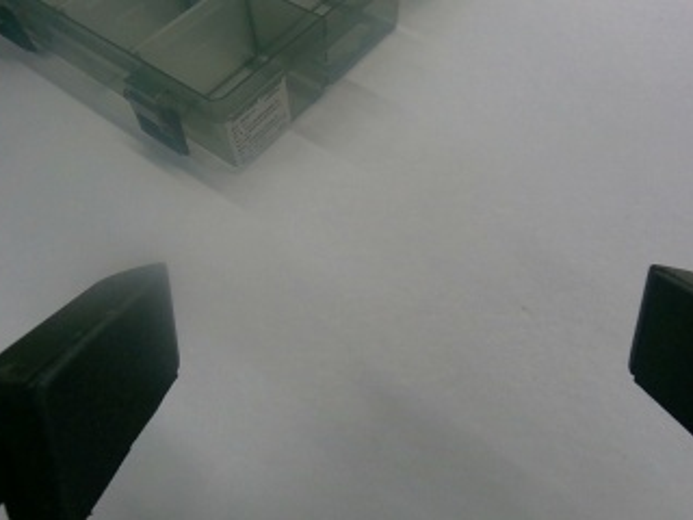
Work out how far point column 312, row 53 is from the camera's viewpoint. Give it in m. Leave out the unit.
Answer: 0.198
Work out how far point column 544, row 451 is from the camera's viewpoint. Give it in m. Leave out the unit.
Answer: 0.155
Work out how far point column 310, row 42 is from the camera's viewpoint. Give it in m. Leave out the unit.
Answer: 0.194
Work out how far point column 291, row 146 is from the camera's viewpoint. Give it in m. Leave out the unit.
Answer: 0.219
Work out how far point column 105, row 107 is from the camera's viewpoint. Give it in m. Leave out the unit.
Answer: 0.234
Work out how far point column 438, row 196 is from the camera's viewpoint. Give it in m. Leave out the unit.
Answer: 0.204
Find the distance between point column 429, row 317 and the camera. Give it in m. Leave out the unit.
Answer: 0.179
